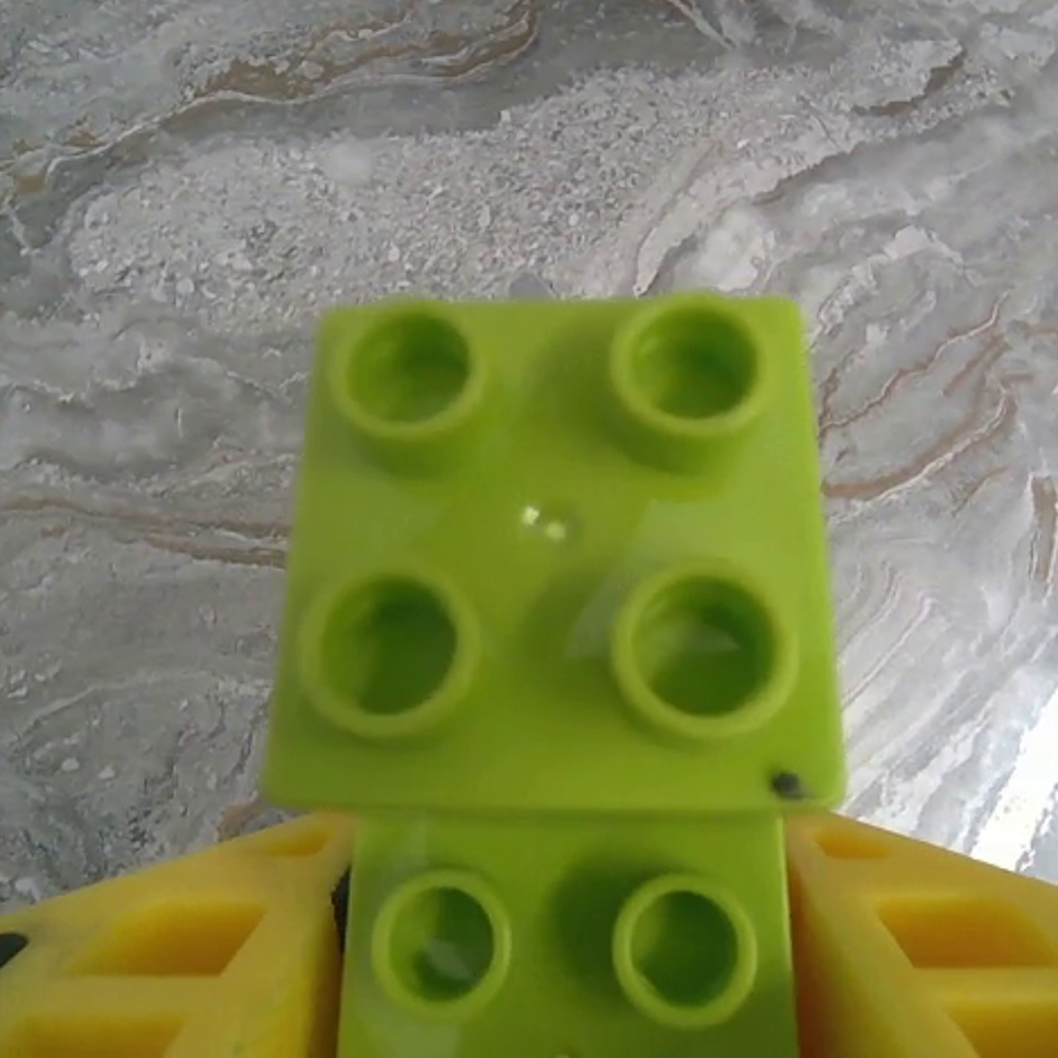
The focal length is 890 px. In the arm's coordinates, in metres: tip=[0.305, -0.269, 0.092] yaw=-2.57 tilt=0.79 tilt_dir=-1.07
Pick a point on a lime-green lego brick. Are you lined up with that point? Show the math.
Lime-green lego brick: pixel (560, 605)
Spot straight below the gripper: (571, 851)
Error right in the picture: about -0.004 m
Error up in the picture: about 0.017 m
Picture right, in the arm's axes = (cos(yaw), sin(yaw)) = (cos(-2.57), sin(-2.57)) = (-0.841, -0.541)
Picture up, in the arm's axes = (-sin(yaw), cos(yaw)) = (0.541, -0.841)
Move = error right * picture right + error up * picture up = -0.004 * (-0.841, -0.541) + 0.017 * (0.541, -0.841) = (0.013, -0.012) m
Target = tip + move = (0.305, -0.269) + (0.013, -0.012) = (0.318, -0.281) m
Distance to move = sqrt(0.013^2 + (-0.012)^2) = 0.018 m
Lined up (within 0.02 m)? 0.018 < 0.02, so yes
